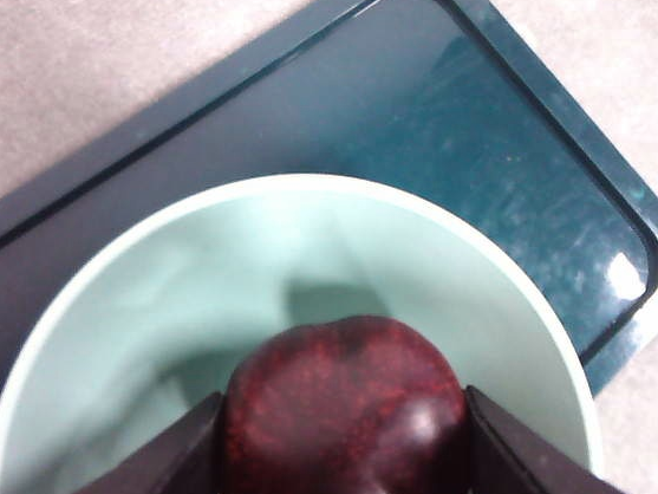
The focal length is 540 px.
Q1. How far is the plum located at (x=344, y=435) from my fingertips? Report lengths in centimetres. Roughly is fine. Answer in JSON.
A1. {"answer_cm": 3}

